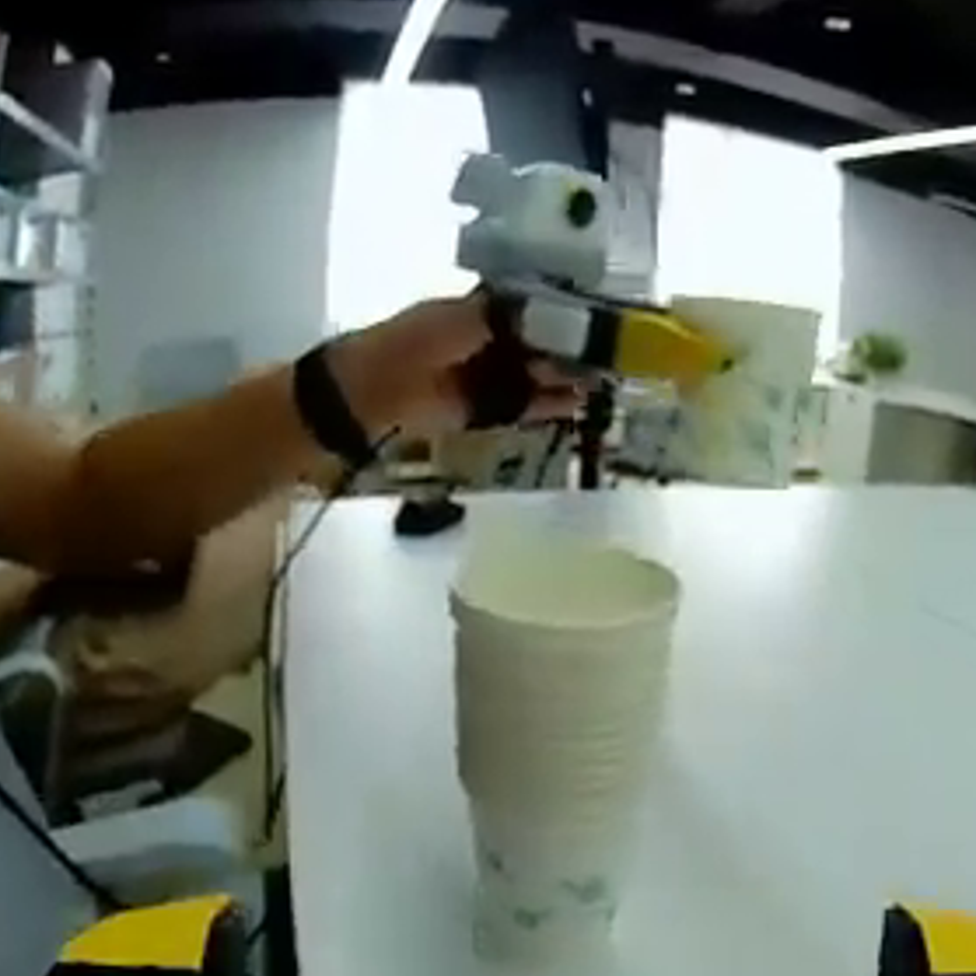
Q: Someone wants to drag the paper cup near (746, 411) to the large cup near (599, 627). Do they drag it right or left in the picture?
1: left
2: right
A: 1
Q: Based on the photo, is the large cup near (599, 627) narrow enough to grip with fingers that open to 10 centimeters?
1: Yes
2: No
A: 1
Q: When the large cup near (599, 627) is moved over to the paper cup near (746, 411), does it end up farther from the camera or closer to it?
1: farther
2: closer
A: 1
